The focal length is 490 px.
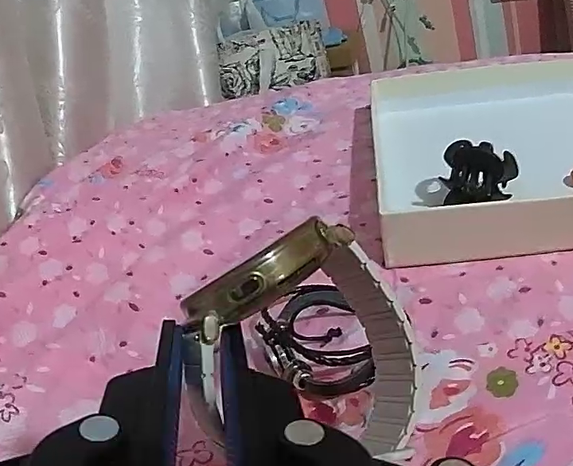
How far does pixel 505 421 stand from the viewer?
16.5cm

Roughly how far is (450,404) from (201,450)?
0.10 metres

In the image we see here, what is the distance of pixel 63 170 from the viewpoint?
485mm

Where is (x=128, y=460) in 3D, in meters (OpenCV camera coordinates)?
(-0.025, 0.039, 0.074)

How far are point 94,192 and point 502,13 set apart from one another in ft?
3.64

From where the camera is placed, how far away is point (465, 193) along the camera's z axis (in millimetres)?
266

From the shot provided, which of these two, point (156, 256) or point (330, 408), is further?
point (156, 256)

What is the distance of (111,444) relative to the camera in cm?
7.4

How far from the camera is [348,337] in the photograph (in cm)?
22.4

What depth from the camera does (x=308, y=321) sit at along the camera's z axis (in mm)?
239

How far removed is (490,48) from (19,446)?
4.199ft

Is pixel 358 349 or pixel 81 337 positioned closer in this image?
pixel 358 349

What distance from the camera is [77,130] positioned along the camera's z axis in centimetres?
55.7

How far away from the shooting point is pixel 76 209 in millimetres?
388

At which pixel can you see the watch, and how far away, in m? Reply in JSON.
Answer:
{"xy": [264, 268], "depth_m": 0.109}

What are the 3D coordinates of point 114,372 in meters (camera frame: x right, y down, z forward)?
(-0.082, 0.069, 0.225)

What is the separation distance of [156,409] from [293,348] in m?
0.14

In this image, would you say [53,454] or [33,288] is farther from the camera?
[33,288]
